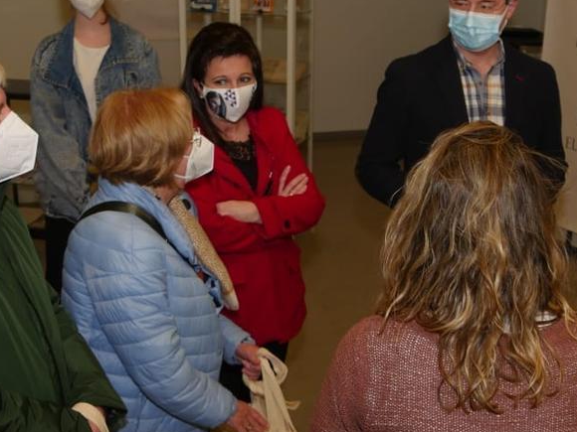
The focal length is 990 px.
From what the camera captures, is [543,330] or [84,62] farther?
[84,62]

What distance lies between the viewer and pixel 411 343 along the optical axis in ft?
4.96

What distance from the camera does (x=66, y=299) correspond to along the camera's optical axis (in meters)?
2.46

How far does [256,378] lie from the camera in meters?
2.82

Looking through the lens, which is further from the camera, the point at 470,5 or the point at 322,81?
the point at 322,81

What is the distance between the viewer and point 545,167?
295 centimetres

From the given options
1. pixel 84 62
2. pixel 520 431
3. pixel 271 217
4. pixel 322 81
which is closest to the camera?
pixel 520 431

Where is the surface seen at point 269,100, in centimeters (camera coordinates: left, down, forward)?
(12, -74, 637)

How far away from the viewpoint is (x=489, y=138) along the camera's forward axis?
5.15 ft

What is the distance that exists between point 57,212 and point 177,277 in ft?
6.17

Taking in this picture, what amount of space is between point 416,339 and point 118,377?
1197mm

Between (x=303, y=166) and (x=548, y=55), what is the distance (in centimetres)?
297

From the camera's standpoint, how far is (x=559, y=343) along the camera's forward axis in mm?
1514

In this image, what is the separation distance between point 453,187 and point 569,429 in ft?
1.36

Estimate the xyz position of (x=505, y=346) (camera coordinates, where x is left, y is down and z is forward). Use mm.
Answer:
(-333, 199, 1495)

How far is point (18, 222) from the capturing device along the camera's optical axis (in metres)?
2.25

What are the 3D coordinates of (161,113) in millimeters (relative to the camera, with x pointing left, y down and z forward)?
(307, -248, 2411)

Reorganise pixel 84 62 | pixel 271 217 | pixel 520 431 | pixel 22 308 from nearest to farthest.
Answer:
pixel 520 431 → pixel 22 308 → pixel 271 217 → pixel 84 62

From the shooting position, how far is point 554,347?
1.51 metres

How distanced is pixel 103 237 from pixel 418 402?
3.49 ft

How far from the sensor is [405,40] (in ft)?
28.8

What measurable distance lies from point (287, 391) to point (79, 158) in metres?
1.36

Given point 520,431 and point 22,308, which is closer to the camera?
point 520,431
